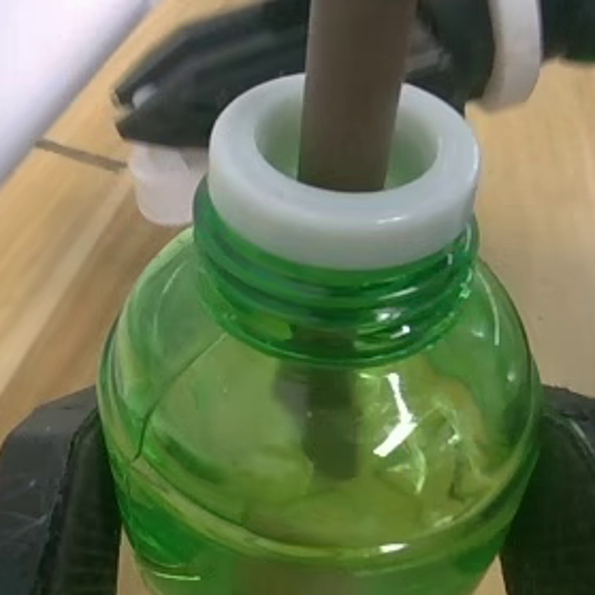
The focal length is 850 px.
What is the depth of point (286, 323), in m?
0.066
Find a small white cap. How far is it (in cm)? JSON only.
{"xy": [310, 224], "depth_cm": 5.9}
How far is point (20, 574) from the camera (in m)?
0.063
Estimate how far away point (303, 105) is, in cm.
6.4
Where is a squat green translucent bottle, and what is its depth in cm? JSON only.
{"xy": [320, 389], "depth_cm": 6.8}
